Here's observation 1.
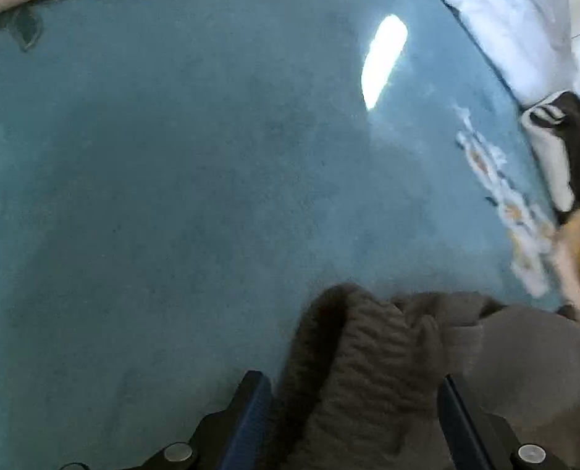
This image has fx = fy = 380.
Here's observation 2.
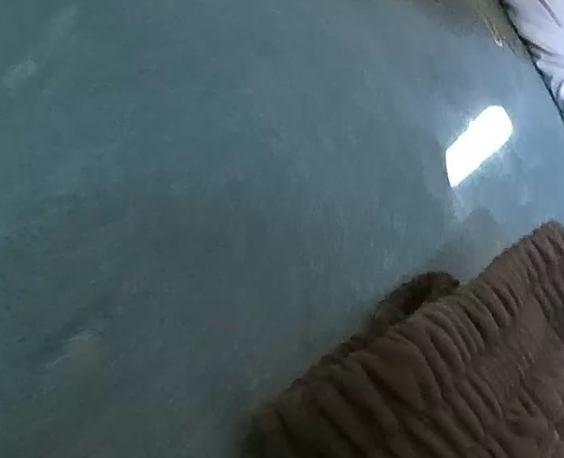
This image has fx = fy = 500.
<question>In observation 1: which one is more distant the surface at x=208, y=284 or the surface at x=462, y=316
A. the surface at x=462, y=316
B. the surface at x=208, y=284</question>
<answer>A</answer>
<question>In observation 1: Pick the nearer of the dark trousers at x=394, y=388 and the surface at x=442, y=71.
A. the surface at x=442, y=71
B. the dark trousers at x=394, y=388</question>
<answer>B</answer>
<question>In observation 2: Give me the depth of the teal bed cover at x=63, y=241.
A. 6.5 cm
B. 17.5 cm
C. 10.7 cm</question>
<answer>C</answer>
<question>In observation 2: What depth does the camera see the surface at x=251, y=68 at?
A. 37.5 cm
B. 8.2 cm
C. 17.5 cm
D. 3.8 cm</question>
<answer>C</answer>
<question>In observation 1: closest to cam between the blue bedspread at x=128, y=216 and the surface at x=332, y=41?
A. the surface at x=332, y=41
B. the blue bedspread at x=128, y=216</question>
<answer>B</answer>
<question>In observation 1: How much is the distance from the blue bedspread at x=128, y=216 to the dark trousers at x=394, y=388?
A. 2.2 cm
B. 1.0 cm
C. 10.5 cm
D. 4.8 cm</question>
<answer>C</answer>
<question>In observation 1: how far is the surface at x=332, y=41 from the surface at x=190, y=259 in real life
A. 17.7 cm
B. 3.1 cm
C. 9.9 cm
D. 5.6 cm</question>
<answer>A</answer>
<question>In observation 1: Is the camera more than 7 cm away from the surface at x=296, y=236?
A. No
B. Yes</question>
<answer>B</answer>
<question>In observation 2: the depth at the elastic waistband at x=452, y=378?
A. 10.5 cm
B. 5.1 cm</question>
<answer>A</answer>
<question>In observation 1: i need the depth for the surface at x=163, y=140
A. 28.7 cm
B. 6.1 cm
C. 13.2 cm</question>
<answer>C</answer>
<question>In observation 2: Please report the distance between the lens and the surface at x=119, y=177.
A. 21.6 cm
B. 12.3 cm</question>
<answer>B</answer>
